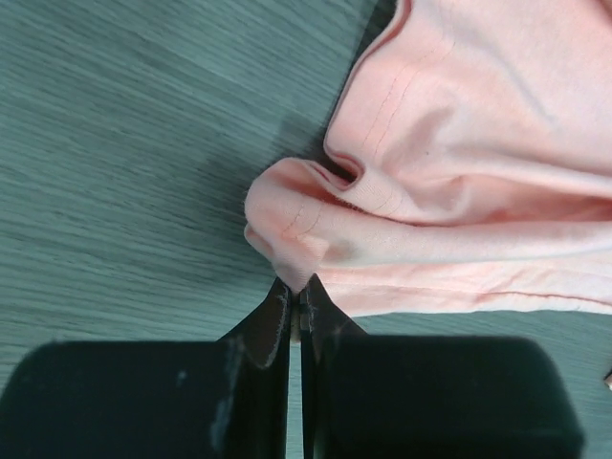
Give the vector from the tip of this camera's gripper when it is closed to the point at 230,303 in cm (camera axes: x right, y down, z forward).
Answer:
(-2.8, 1.1, 0.4)

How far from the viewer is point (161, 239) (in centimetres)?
13.2

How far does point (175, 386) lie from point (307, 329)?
0.188ft

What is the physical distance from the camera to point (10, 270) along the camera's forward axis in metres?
0.117

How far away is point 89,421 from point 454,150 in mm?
166

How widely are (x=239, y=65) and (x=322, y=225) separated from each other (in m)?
0.063

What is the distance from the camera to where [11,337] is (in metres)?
0.125

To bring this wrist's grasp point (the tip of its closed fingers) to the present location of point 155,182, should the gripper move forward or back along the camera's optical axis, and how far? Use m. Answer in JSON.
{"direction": "back", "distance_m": 0.025}

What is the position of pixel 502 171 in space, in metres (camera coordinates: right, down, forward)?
(0.092, -0.028, 0.176)

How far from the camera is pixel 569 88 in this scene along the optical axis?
179 millimetres

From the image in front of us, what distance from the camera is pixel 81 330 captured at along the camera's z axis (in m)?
0.133

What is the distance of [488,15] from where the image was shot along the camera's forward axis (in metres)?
0.147

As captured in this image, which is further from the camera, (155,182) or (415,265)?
(415,265)

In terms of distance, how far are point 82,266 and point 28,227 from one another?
0.020 m

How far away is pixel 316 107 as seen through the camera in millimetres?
136

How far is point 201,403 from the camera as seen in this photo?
1.20 inches

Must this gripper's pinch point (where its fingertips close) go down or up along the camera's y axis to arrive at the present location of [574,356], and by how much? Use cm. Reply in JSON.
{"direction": "down", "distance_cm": 8.0}

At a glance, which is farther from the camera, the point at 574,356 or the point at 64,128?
the point at 574,356

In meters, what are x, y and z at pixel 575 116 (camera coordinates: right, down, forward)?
(0.136, -0.058, 0.188)

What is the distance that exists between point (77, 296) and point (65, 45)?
0.261 feet

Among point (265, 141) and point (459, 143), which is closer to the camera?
point (265, 141)

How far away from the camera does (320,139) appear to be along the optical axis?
0.141 metres

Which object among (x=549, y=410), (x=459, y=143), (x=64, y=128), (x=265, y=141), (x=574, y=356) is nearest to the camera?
(x=549, y=410)

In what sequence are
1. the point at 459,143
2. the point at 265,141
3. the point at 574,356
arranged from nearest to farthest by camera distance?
1. the point at 265,141
2. the point at 459,143
3. the point at 574,356

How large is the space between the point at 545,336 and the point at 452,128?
0.616ft

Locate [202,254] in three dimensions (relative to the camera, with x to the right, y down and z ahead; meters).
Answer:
(-0.039, 0.009, 0.141)

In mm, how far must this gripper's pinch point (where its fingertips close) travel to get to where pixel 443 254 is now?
69
